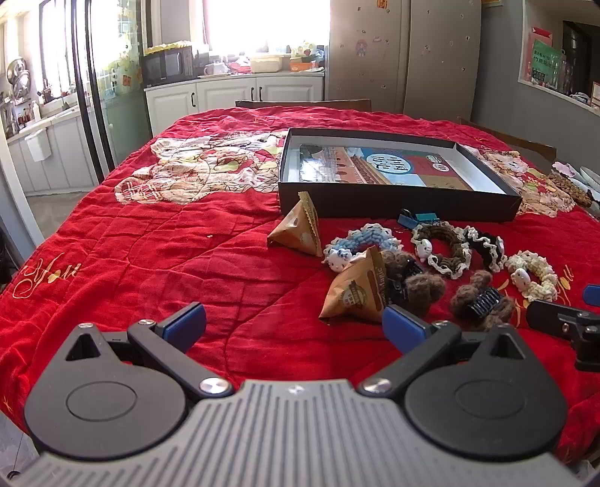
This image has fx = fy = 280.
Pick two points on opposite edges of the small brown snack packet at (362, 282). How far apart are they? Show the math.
Actual size ≈ 3.8 cm
Opposite edges: (333, 281), (385, 284)
Size in pixels = √((385 − 333)² + (284 − 281)²) = 52 px
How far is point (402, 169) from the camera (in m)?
0.406
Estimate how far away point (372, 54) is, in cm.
124.4
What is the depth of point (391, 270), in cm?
19.7
